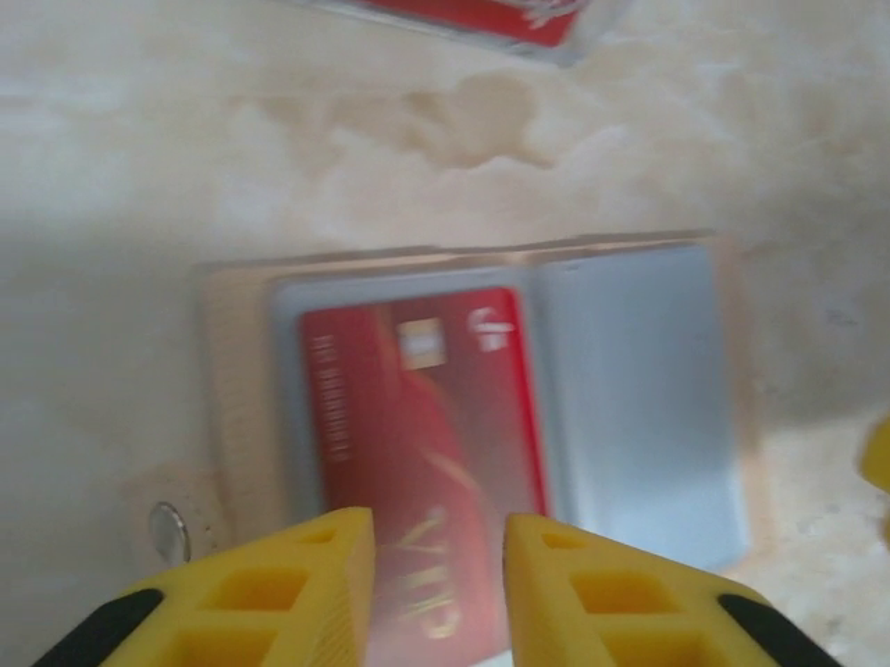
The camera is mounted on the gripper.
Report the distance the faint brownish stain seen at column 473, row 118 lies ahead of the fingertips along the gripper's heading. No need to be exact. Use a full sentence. Ignoring sideways offset, the faint brownish stain seen at column 473, row 118 is ahead of the fingertips along the tool axis by 4 inches.
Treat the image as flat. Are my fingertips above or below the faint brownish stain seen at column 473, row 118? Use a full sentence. In the image, the fingertips are below the faint brownish stain seen at column 473, row 118.
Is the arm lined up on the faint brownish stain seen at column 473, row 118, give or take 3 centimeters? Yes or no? No.
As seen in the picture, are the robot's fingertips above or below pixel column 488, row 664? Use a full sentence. The robot's fingertips appear above pixel column 488, row 664 in the picture.
